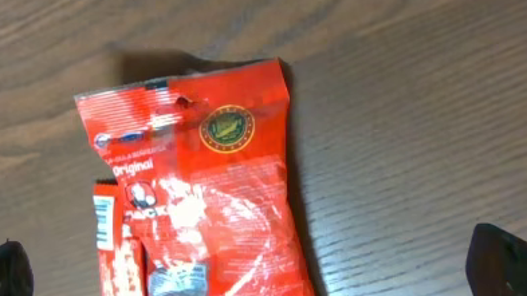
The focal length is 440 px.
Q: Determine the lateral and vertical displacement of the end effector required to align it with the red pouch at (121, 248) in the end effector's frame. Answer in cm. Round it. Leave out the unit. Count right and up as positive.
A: -7, -12
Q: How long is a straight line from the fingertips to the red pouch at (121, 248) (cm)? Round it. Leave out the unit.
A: 20
